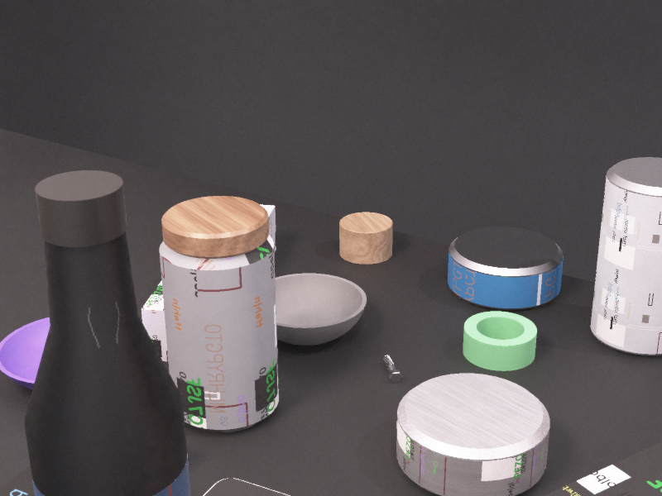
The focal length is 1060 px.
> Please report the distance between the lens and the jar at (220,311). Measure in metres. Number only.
0.596
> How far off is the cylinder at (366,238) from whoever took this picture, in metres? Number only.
0.840
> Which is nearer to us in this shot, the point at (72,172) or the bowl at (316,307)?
point at (72,172)
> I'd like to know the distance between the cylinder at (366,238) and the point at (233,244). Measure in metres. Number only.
0.268
